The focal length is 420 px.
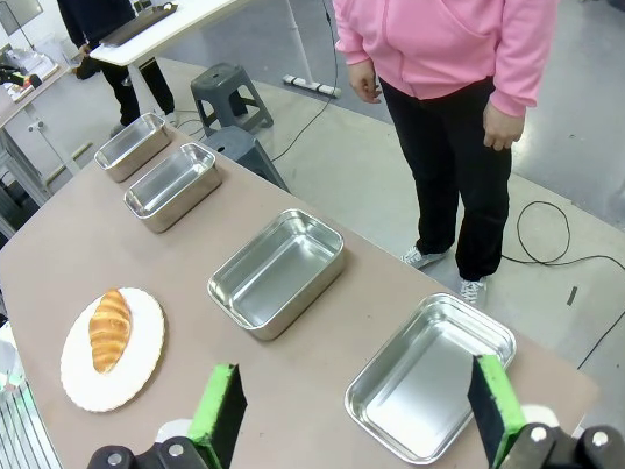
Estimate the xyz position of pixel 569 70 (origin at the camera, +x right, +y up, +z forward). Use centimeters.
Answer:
(162.3, 107.7, 217.8)

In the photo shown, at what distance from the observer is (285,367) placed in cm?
53.1

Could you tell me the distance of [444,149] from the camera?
3.637 ft

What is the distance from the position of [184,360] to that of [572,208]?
1.67 m

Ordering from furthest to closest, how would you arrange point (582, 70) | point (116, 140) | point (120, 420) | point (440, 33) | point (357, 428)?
1. point (582, 70)
2. point (116, 140)
3. point (440, 33)
4. point (120, 420)
5. point (357, 428)

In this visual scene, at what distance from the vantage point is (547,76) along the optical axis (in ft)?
7.14

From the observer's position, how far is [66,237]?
2.796ft

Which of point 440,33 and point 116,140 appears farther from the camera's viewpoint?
point 116,140

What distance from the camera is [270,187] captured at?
29.81 inches

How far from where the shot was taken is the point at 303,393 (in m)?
0.50

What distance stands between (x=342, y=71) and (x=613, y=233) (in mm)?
2017

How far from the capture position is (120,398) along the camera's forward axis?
54.3cm

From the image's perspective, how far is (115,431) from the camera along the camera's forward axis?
52.6cm

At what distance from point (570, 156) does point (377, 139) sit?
1.02 m

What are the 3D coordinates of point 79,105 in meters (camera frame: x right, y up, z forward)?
(-2.463, 1.381, 3.812)

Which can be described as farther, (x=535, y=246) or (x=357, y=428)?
(x=535, y=246)

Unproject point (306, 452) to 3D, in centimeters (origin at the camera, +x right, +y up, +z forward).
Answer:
(-0.9, -25.8, 45.1)

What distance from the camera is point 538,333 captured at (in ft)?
4.27

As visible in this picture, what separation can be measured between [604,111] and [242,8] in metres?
3.95

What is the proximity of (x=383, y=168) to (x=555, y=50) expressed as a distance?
5.424 ft

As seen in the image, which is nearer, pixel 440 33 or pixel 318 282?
pixel 318 282

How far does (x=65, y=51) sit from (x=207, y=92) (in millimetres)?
4957

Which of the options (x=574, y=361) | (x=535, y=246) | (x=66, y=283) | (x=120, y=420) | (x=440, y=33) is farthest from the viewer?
(x=535, y=246)
